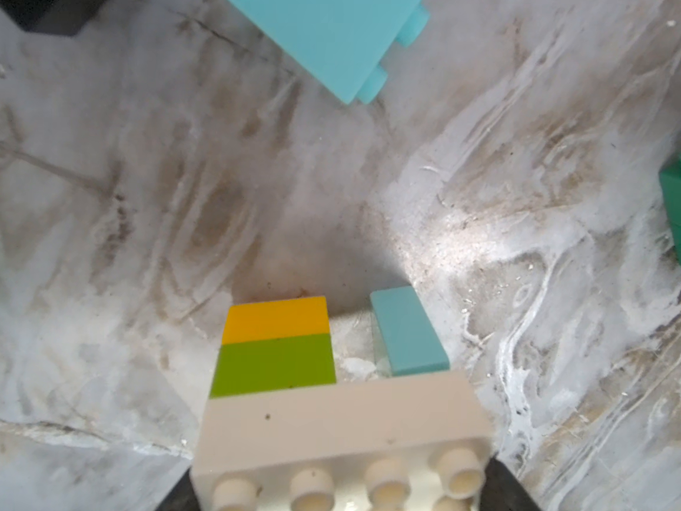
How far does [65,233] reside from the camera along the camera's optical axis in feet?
0.393

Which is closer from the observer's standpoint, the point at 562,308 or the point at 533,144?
the point at 533,144

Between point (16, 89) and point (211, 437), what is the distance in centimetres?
9.6

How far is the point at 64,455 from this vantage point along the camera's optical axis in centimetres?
15.3

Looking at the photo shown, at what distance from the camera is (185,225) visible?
0.400 feet

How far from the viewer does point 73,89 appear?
0.344 ft

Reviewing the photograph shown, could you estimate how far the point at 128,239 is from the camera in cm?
12.2

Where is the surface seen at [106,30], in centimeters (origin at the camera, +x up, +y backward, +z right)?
(5.3, -10.0, -5.8)

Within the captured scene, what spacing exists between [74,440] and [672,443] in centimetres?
26.1

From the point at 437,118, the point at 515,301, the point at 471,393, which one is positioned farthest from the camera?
the point at 515,301

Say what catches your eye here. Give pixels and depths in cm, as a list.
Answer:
- white lego brick [340, 429]: 8.6 cm

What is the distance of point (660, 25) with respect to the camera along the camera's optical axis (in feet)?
0.363

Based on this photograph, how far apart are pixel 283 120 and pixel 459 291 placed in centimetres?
8.0

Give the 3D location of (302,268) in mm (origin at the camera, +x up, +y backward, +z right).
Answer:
(-4, -131, -12)

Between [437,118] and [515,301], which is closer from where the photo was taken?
[437,118]

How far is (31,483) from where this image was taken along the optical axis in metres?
0.158

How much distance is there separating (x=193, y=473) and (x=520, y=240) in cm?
11.5

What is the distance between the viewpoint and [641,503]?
20.1cm
